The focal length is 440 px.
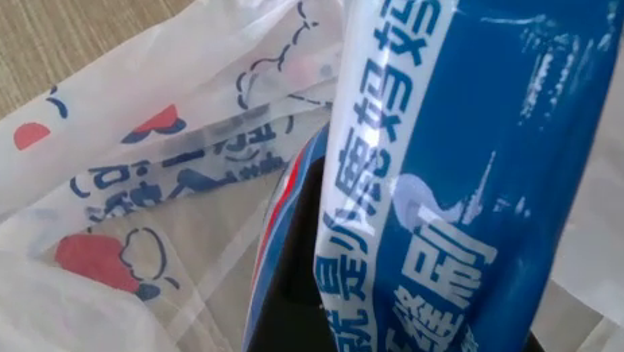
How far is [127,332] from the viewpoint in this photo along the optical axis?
18.0cm

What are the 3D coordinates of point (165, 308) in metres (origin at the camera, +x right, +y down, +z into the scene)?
(-0.071, 0.064, 0.214)

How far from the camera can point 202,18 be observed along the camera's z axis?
186mm

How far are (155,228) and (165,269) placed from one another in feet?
0.07

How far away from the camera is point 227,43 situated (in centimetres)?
19.4

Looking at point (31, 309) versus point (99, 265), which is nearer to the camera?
point (31, 309)

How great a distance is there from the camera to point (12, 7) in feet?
0.77

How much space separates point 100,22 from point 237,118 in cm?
9.1

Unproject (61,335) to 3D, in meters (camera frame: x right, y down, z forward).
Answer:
(-0.094, 0.060, 0.164)

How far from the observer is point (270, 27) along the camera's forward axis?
0.626ft

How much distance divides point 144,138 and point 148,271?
0.07 m

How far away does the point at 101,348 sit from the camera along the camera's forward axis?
17.2 centimetres

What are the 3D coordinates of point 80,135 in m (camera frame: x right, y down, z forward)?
(-0.091, -0.016, 0.175)

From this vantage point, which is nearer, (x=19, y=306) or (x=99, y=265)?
(x=19, y=306)

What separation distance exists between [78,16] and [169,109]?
0.08 metres

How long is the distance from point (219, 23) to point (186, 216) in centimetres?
9.1

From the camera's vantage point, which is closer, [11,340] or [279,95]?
[11,340]

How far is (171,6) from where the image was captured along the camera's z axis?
8.72 inches

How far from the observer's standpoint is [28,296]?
0.16m

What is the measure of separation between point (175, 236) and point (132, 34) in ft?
0.34

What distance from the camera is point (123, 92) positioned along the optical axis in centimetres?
18.4
